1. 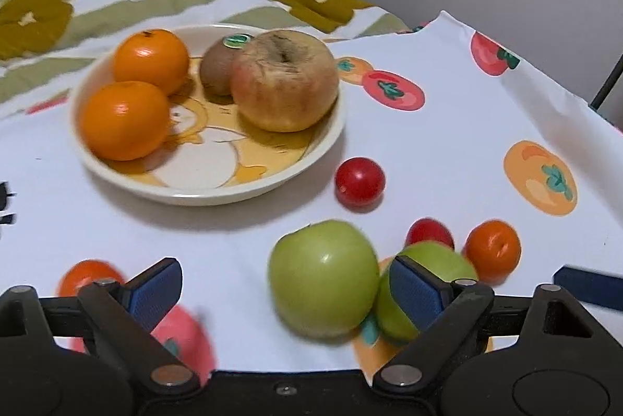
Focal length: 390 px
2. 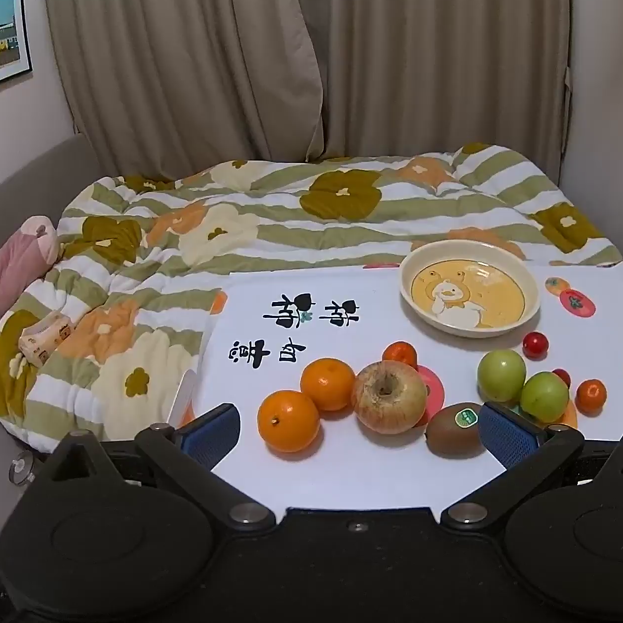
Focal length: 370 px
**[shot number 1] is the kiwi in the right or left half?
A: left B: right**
A: left

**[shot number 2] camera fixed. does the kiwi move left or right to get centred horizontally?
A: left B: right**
A: left

